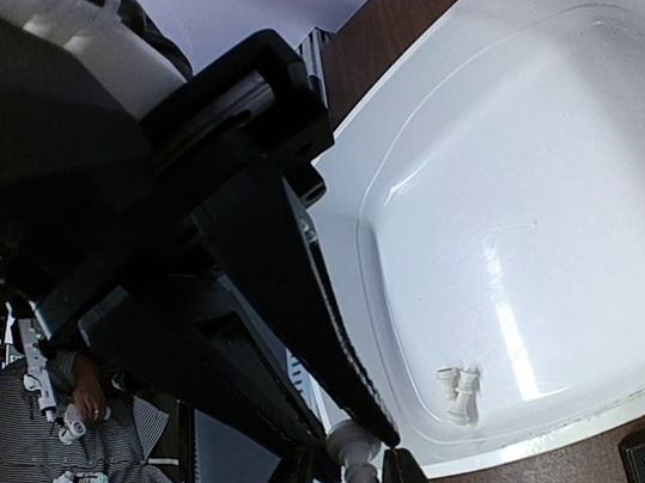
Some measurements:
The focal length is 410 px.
1. In terms of distance from the camera, by what margin does the spot at column 443, row 283 exceed the spot at column 567, row 151?
[A] 6.8 cm [B] 4.4 cm
A
2. Estimate depth: the spot at column 66, row 337.
[A] 5.6 cm [B] 8.4 cm [C] 3.8 cm
B
3. Taking depth into account, what's the distance between the spot at column 580, row 189 and the spot at column 66, row 337?
[A] 17.7 cm [B] 11.2 cm [C] 28.1 cm [D] 7.1 cm
C
4. Find the depth of the spot at column 239, row 356.
[A] 44.2 cm [B] 21.9 cm [C] 10.8 cm
C
5. From the camera's point of view, is the spot at column 166, row 282 more than 7 cm away?
[A] Yes [B] No
A
6. distance camera the spot at column 484, row 67
[A] 44.6 cm [B] 106.2 cm [C] 28.9 cm [D] 68.8 cm
C
7. Next, the distance between the spot at column 239, row 356 and the spot at column 567, row 151.
[A] 25.3 cm [B] 4.8 cm [C] 14.5 cm [D] 8.3 cm
A
